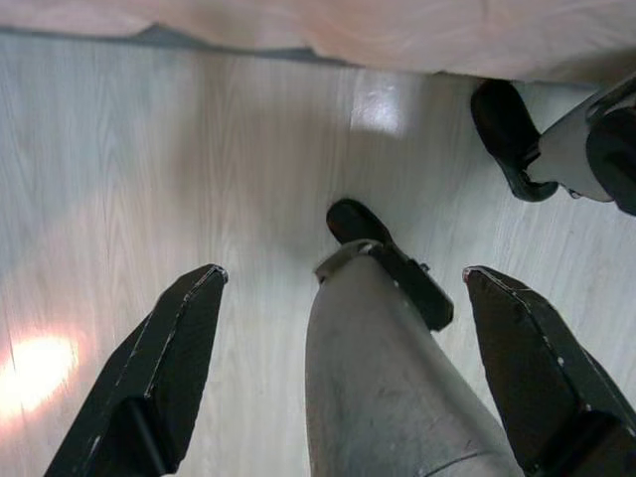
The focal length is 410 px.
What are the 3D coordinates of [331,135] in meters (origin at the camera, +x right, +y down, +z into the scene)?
(0.015, -0.145, 0.572)

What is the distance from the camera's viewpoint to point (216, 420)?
70.1 cm

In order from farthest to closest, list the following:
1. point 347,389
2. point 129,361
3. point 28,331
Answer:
point 28,331 > point 347,389 > point 129,361

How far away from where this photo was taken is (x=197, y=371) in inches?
3.44

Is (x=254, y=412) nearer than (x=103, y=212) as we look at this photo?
No

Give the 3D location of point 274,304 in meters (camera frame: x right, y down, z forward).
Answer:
(-0.073, 0.106, 0.644)

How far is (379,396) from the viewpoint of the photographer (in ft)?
0.45

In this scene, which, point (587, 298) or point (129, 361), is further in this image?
point (587, 298)

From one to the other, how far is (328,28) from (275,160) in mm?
286

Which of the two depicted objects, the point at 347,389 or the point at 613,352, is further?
the point at 613,352

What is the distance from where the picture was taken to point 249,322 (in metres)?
0.65

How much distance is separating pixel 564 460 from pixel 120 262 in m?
0.65

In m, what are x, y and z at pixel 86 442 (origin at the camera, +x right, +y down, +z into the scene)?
(-0.035, 0.031, 0.060)

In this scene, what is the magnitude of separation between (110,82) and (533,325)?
608mm

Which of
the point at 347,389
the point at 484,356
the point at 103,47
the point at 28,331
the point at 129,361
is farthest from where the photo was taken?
the point at 28,331

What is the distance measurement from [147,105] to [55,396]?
0.51 meters

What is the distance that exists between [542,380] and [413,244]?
555 mm

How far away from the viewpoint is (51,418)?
687 mm

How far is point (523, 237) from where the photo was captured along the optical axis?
64.5 cm

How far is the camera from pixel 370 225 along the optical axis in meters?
0.57

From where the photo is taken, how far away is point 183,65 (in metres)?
0.54

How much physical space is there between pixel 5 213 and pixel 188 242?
264 millimetres

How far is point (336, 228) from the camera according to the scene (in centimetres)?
58.3
